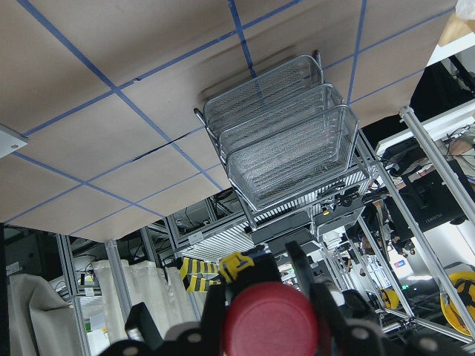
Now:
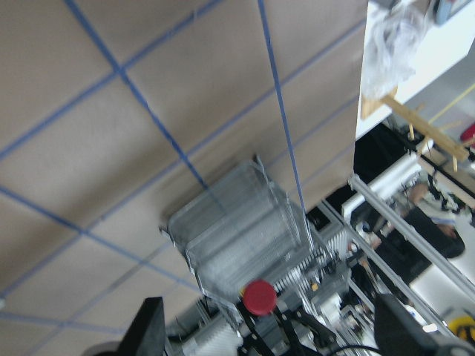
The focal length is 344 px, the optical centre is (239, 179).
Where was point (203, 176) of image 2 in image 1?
[254, 60]
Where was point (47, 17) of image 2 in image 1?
out of view
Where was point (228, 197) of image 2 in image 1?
[273, 93]
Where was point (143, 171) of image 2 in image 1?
[192, 33]
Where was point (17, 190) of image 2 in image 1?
[51, 15]
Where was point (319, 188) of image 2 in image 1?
[367, 111]
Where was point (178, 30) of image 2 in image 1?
out of view
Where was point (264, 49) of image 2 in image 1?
out of view
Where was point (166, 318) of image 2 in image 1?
[178, 207]
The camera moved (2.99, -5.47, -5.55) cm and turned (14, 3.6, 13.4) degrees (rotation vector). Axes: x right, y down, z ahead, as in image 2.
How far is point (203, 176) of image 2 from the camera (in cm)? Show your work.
Match in image 1: (254, 60)
Lens distortion: small
With the camera's turn undone = (254, 60) rotated by (-14, -3.6, -13.4) degrees = (215, 150)
Shift in y = 150 − 176 = -26 px
Pixels from centre = 150 − 179 = -29 px
Depth = (focal length × move down − pixels from centre × move ahead) / shift = (344 × (-5.47) − (-29) × (-5.55)) / (-26) = (-1881.68 − 160.95) / (-26) = -2042.63 / (-26) = 78.6 cm
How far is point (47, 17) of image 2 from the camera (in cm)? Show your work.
Match in image 1: out of view, so can't triangulate
Depth by eye ≈ 38.6 cm
